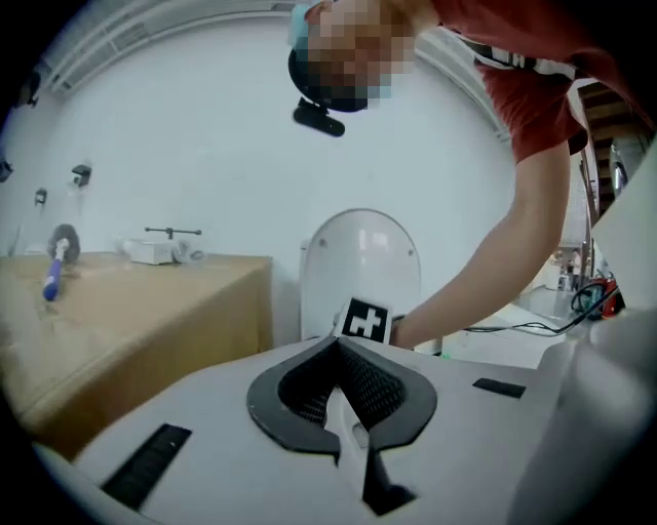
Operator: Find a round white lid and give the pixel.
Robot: [359, 270]
